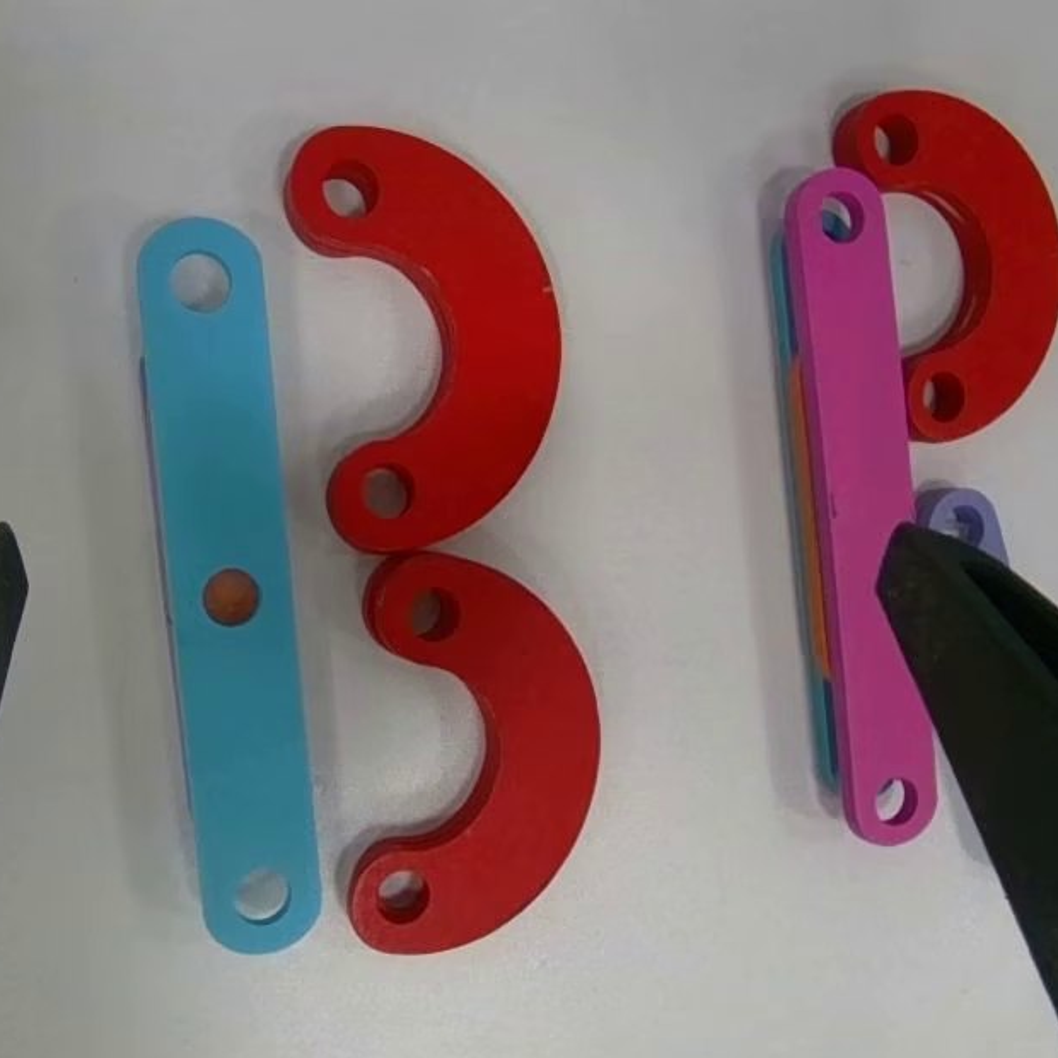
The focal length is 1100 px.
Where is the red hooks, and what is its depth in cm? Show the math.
Pixel: (473, 342)
Opposite edges: (405, 133), (461, 530)
Span in the image = sqrt((461 - 405)^2 + (530 - 133)^2) = 401 px
Actual span: about 6.8 cm
Depth = focal length * actual span / span in the image = 1100 * 6.8 / 401 = 18.7 cm
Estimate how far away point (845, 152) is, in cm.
21.3
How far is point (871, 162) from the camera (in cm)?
21.1
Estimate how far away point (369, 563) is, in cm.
19.7
